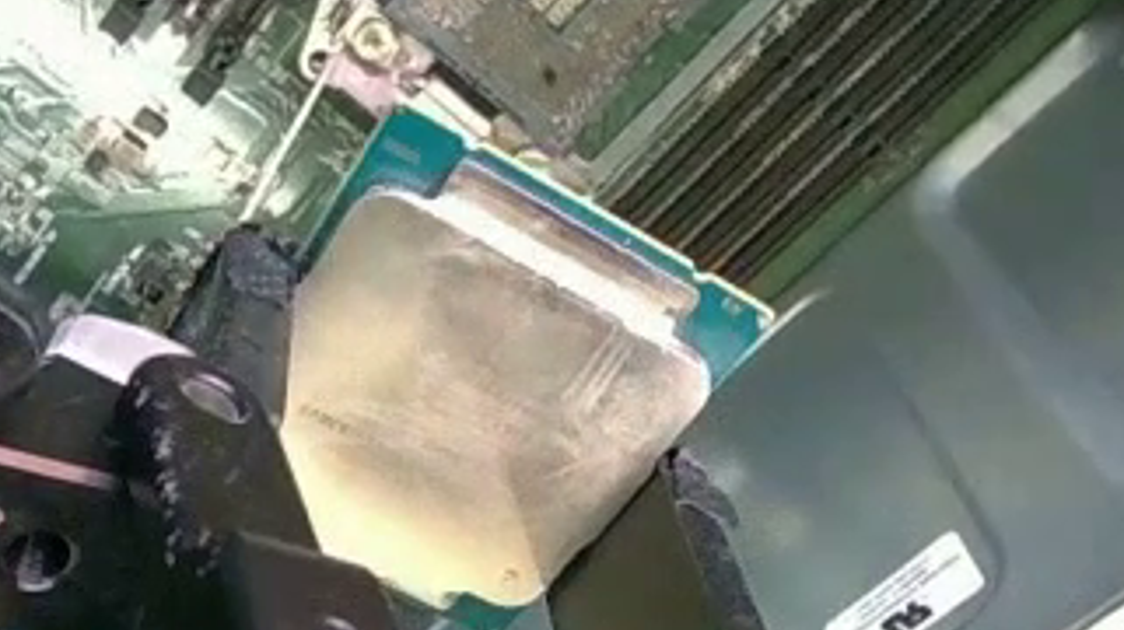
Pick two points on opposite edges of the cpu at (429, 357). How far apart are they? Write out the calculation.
True span ≈ 4.3 cm
Edges: (297, 280), (642, 482)
Span in the image = √((642 - 297)² + (482 - 280)²) = 400 px
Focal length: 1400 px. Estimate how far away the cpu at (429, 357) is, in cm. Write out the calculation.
Depth = focal length × true span / span in the image = 1400 × 4.3 / 400 = 15.1 cm
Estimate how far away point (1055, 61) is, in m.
0.30
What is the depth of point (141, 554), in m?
0.10
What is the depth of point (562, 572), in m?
0.16
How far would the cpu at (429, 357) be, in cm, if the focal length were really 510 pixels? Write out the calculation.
Depth = focal length × true span / span in the image = 510 × 4.3 / 400 = 5.5 cm
